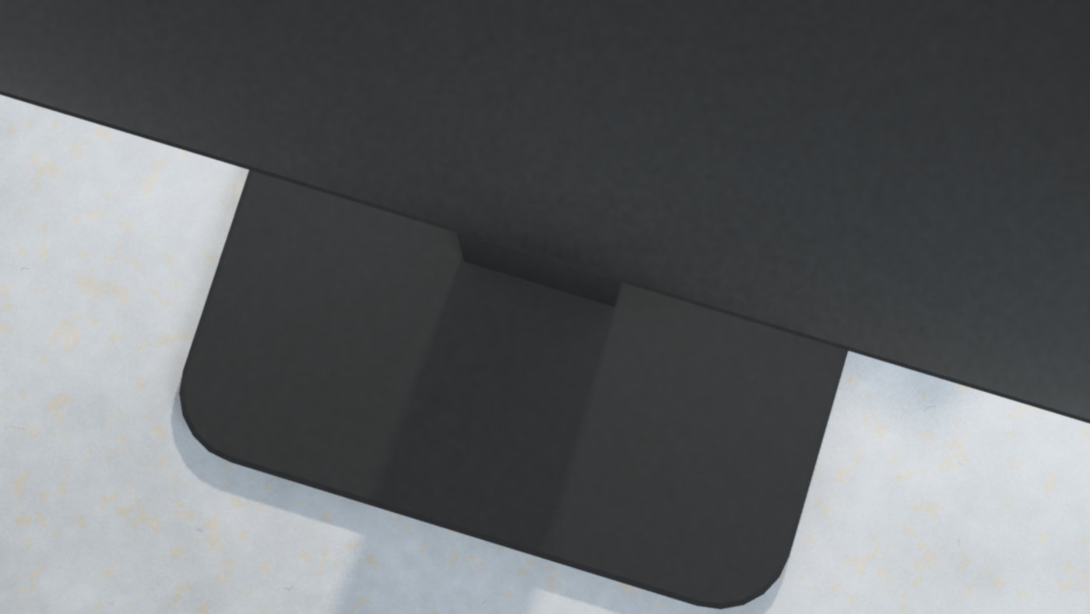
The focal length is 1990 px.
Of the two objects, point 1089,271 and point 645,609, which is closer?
point 1089,271

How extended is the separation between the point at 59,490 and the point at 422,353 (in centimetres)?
13.6

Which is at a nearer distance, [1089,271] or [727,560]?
[1089,271]

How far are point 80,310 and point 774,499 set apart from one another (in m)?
0.25

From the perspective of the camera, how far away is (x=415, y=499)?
2.253 feet

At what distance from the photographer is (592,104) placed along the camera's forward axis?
36.8 centimetres

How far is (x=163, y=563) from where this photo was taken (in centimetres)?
69.4

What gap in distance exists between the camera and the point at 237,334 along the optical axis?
69.4 cm

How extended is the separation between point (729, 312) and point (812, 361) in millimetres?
134

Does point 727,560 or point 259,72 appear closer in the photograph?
point 259,72

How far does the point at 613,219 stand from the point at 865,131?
15.1 cm

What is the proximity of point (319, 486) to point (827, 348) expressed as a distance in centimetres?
18.2

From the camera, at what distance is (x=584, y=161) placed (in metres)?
0.42

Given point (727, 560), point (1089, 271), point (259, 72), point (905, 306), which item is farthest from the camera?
point (727, 560)

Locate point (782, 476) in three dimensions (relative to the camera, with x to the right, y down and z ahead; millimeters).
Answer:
(82, 58, 688)

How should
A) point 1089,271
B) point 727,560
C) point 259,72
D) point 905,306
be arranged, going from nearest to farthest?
point 1089,271, point 259,72, point 905,306, point 727,560

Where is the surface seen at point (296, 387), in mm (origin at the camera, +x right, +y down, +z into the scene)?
(-86, 28, 692)

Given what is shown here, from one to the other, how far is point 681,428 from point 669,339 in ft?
0.10

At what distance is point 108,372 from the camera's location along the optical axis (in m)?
0.70

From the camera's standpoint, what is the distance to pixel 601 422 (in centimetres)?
69.0

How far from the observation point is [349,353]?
693 mm

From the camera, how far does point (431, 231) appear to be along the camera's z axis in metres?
0.70

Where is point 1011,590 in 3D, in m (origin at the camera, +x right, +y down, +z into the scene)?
(0.162, 0.098, 0.693)
